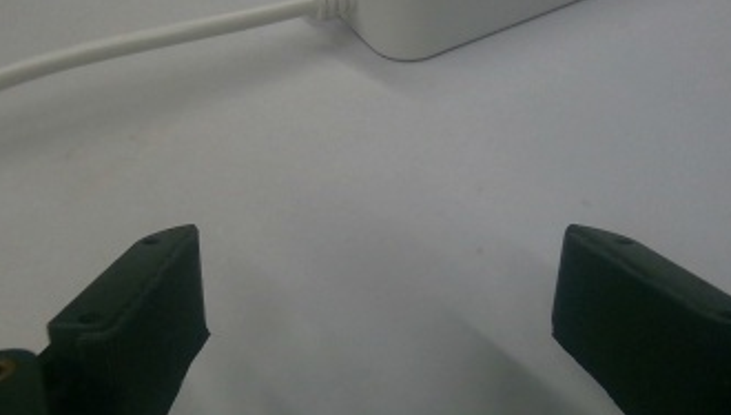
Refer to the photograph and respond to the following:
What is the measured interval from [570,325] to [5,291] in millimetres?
147

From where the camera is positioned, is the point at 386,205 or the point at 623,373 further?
the point at 386,205

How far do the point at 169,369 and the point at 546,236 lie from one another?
0.104m

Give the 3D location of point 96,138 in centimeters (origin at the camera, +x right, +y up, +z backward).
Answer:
(-9.9, 2.5, -16.9)

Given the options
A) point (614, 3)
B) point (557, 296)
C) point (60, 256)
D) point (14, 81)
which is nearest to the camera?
point (557, 296)

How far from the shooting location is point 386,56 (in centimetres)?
19.1

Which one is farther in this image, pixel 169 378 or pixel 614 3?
pixel 614 3

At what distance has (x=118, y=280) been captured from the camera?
7.0 centimetres

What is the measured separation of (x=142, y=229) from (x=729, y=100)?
0.193 metres

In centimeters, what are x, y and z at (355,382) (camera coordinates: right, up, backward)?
(-0.2, -4.1, -11.2)

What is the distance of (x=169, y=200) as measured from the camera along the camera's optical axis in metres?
0.149

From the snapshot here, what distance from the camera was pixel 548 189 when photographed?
147 millimetres

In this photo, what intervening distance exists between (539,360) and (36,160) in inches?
6.83

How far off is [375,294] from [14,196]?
0.126 m

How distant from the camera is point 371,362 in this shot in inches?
4.53

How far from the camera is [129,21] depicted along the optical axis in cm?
21.9

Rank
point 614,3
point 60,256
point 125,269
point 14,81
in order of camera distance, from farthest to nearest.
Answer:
1. point 614,3
2. point 14,81
3. point 60,256
4. point 125,269

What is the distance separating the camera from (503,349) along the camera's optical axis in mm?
116

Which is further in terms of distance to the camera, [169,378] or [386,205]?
[386,205]

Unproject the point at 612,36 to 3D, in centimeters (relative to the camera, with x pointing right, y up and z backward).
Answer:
(9.3, 6.5, -19.3)

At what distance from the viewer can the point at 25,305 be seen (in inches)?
5.00

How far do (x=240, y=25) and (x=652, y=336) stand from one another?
0.519ft

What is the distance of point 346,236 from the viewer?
13.8 centimetres
